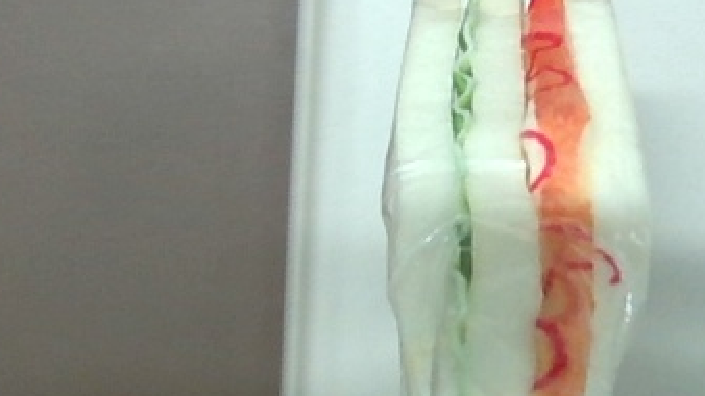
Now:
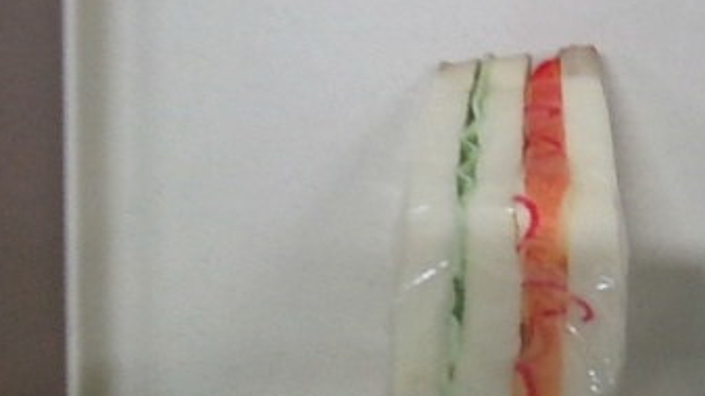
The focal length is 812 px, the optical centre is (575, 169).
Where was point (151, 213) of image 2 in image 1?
[351, 127]
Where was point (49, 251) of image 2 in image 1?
[273, 151]
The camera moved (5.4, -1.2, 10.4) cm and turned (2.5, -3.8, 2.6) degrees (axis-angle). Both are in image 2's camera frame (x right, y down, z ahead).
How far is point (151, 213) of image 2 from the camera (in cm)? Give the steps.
Match in image 1: (351, 127)
Lens distortion: small
With the camera's turn undone = (351, 127) rotated by (-2.5, 3.8, -2.6) degrees = (407, 172)
Disparity in x = 407 − 151 = 256 px
Pixels from centre = 407 − 575 = -168 px
Depth = (focal length × move right − pixels from centre × move ahead) ÷ disparity = (812 × 5.4 − (-168) × 10.4) ÷ 256 = (4384.8 − (-1747.2)) ÷ 256 = 6132 ÷ 256 = 24.0 cm
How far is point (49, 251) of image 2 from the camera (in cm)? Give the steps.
Match in image 1: (273, 151)
Lens distortion: small
With the camera's turn undone = (273, 151) rotated by (-2.5, 3.8, -2.6) degrees = (333, 199)
Disparity in x = 333 − 49 = 284 px
Pixels from centre = 333 − 575 = -242 px
Depth = (focal length × move right − pixels from centre × move ahead) ÷ disparity = (812 × 5.4 − (-242) × 10.4) ÷ 284 = (4384.8 − (-2516.8)) ÷ 284 = 6901.6 ÷ 284 = 24.3 cm
